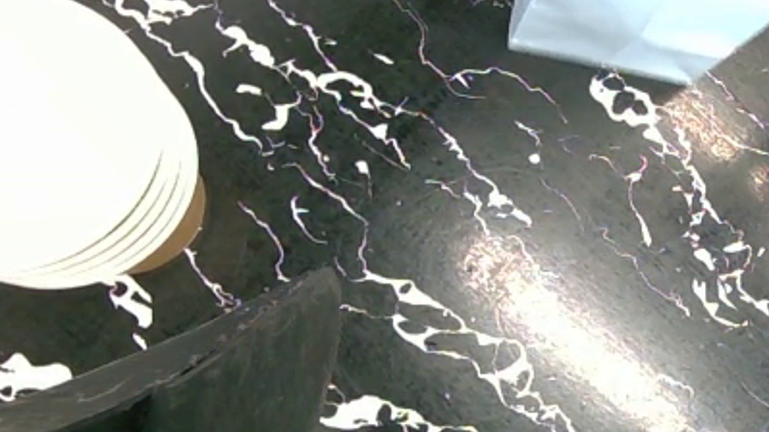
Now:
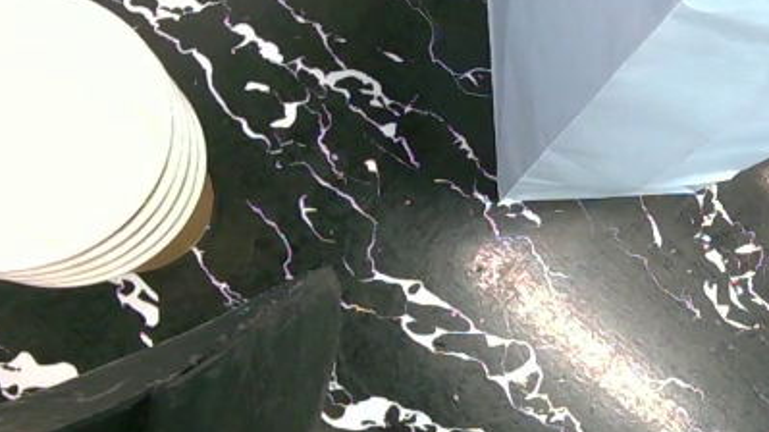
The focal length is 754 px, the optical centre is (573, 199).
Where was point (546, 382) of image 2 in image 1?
[537, 380]
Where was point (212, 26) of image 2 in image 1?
[204, 29]
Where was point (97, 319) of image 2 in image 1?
[90, 320]
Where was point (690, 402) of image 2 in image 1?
[680, 399]
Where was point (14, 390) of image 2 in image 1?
[8, 392]
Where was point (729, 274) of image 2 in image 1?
[717, 272]
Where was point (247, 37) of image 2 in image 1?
[238, 40]
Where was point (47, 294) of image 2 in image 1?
[40, 295]
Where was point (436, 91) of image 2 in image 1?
[426, 93]
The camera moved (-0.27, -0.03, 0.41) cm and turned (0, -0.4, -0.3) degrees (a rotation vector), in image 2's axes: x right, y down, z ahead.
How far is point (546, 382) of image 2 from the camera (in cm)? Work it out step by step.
In image 1: (537, 380)
Lens distortion: small
Without the rotation = (537, 380) rotated by (0, 0.4, 0.3) degrees = (541, 380)
Shift in x = 541 - 546 = -5 px, too small to triangulate
Depth ≈ 38.5 cm
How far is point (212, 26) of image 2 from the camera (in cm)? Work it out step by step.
In image 1: (204, 29)
Lens distortion: small
Without the rotation = (204, 29) rotated by (0, 0.4, 0.3) degrees = (211, 28)
Shift in y = 28 - 26 = 2 px, too small to triangulate
Depth ≈ 37.4 cm
